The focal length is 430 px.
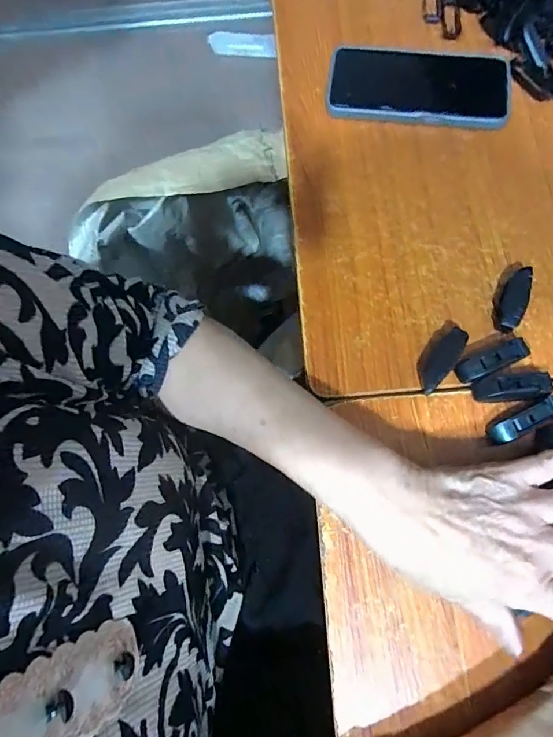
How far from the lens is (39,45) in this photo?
1301 millimetres

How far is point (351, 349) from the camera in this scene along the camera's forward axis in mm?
336

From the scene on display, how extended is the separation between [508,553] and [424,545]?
45 millimetres

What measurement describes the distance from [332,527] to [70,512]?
0.572 ft

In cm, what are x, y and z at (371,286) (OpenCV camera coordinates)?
(8.1, -6.8, 34.8)

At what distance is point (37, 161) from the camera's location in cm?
151.9

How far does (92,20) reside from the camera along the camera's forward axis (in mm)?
1290

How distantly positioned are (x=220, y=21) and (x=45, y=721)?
155.9 cm

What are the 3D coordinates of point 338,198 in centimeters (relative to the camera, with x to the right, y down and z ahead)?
(5.7, -14.8, 37.0)

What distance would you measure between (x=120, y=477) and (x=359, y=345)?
195 millimetres

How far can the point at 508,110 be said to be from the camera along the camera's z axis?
37.0 cm

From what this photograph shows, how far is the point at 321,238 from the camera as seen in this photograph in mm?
365

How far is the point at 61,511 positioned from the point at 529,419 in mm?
293

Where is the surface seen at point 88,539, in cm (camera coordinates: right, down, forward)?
(-8.5, 7.9, 21.1)

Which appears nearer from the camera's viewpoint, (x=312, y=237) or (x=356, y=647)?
(x=356, y=647)

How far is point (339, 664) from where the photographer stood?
28.6 centimetres

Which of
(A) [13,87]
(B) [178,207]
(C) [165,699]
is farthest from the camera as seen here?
(A) [13,87]

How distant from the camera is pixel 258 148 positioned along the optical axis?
1.716 feet

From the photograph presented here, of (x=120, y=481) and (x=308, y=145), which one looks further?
(x=308, y=145)

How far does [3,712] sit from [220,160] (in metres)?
0.52

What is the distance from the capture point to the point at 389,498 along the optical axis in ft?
0.84

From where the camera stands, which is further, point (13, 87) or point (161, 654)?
point (13, 87)

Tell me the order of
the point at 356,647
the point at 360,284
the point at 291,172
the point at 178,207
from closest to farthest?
the point at 356,647 < the point at 360,284 < the point at 291,172 < the point at 178,207
